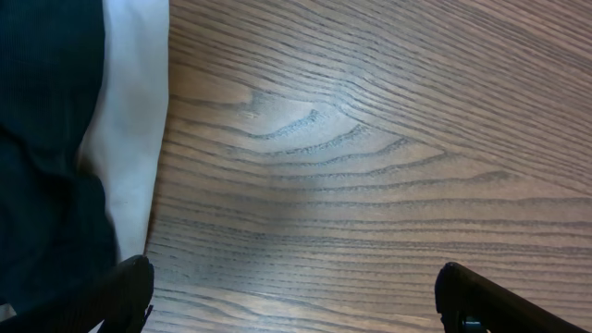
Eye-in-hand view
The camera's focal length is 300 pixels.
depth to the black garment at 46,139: 12.4 centimetres.
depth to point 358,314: 20.7 centimetres.
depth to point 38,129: 12.3 centimetres.
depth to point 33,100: 12.1 centimetres.
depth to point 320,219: 19.0 centimetres.
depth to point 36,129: 12.3 centimetres.
